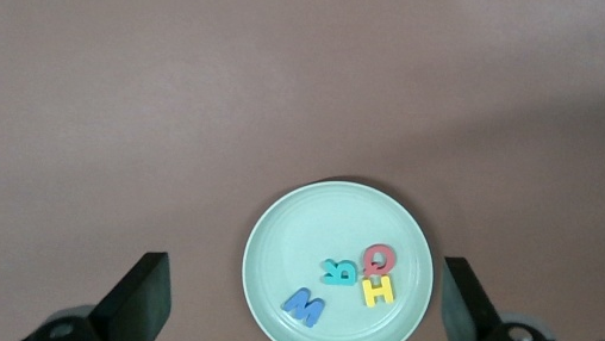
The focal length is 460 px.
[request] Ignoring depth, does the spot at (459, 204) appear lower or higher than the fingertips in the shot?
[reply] higher
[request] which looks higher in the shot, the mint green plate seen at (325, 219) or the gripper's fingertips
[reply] the mint green plate seen at (325, 219)
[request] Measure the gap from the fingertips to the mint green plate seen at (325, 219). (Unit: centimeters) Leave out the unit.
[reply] 34.0
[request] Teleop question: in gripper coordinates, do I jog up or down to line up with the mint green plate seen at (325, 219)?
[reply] down
